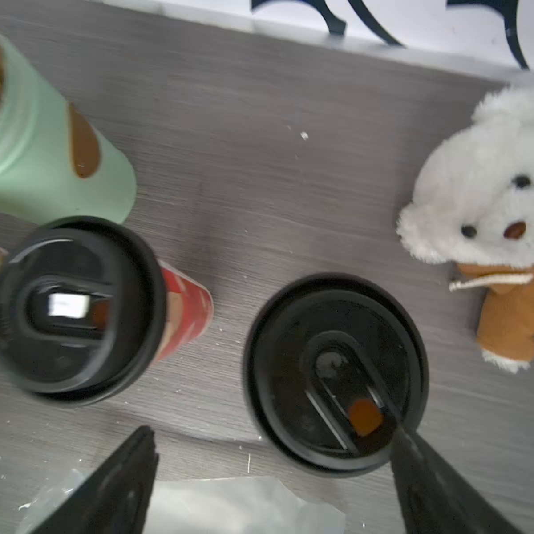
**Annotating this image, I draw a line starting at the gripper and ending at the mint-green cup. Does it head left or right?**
left

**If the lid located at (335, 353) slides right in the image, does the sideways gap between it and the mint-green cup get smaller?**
no

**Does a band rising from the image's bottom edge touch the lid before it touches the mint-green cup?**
yes

